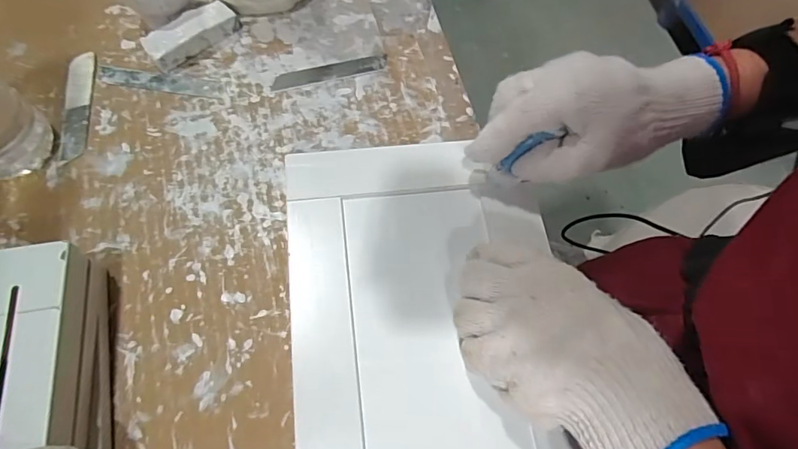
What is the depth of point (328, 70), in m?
0.385
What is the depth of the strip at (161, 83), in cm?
37.4
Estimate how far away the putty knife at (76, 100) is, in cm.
36.1
